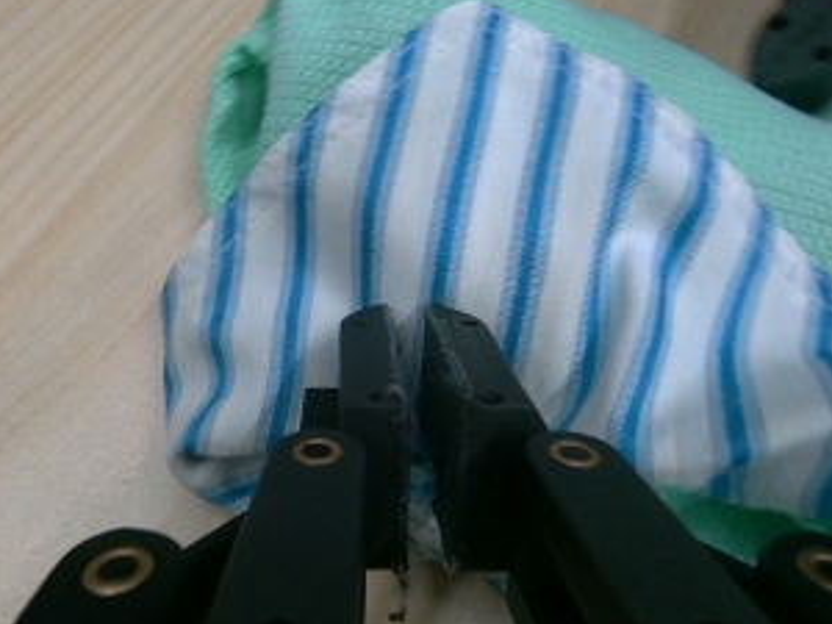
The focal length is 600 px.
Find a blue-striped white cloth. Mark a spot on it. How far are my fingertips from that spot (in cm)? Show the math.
Where the fingertips would meet: at (406, 359), depth ≈ 11.4 cm
Blue-striped white cloth: at (492, 187), depth ≈ 11.0 cm
Ahead = object depth - fingertip depth = 11.0 - 11.4 = -0.4 cm
Right of the fingertips ≈ 1.5 cm
Down from the fingertips ≈ -3.2 cm
Straight-line distance = sqrt(ahead^2 + right^2 + down^2) = sqrt((-0.4)^2 + 1.5^2 + (-3.2)^2) = 3.6 cm
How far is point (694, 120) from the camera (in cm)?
10.6
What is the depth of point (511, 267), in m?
0.092
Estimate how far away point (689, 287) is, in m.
0.104
